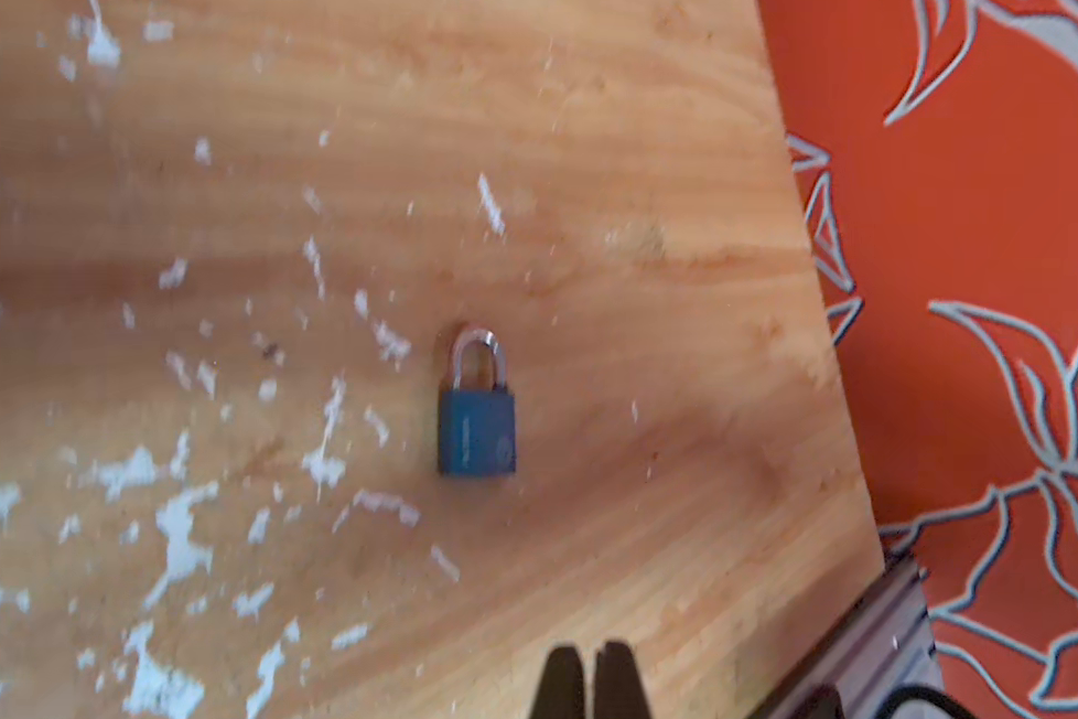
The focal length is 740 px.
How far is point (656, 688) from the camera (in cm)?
39.1
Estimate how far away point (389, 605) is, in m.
0.289
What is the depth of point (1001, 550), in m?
0.642
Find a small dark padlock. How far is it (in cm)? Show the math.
Position in the image: (473, 411)
Edges: (477, 326), (477, 476)
Apparent span = 476 - 326 = 150 px
Physical span: about 6.6 cm
Distance = focal length * physical span / apparent span = 740 * 6.6 / 150 = 32.6 cm
